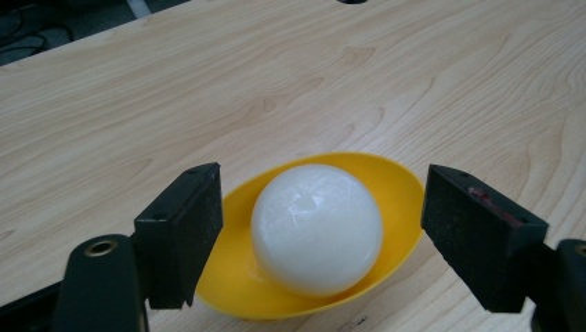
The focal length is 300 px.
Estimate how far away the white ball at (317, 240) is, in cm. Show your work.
Real span ≈ 6.3 cm
Opposite edges: (317, 165), (317, 295)
Span in pixels = 295 - 165 = 130 px
Depth = focal length * real span / span in pixels = 300 * 6.3 / 130 = 14.5 cm
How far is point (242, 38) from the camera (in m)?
0.304
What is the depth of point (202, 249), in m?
0.081
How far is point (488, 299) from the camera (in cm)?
7.2
